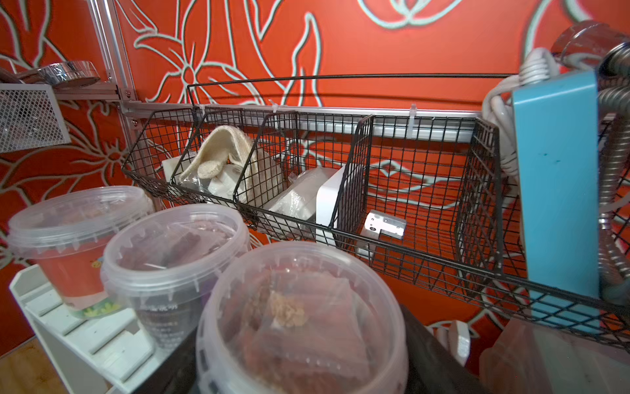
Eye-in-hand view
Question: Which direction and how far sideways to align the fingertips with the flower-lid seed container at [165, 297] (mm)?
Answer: I'd say 69 mm to the left.

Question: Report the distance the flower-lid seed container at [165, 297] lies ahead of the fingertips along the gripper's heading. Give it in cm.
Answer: Still 1.0 cm.

